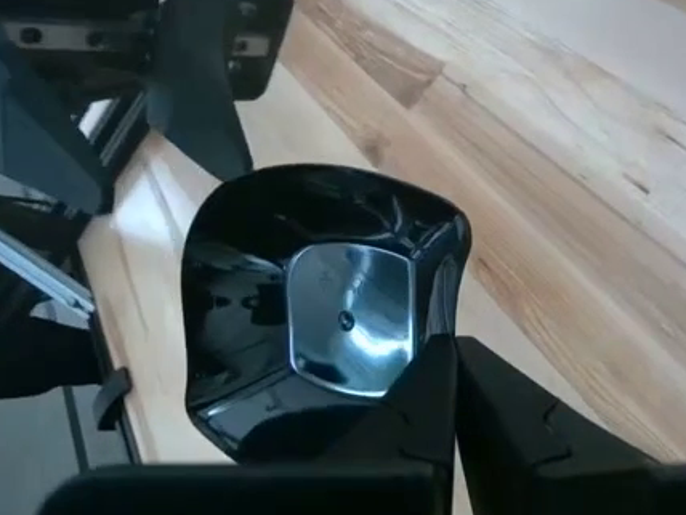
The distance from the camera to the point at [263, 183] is 0.139 meters.
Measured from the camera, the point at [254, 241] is 0.143 meters away.
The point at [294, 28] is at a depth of 0.467 meters.
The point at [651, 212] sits 0.239 meters from the camera.
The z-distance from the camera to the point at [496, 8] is 0.329 meters.
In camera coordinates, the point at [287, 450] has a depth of 0.146 meters.
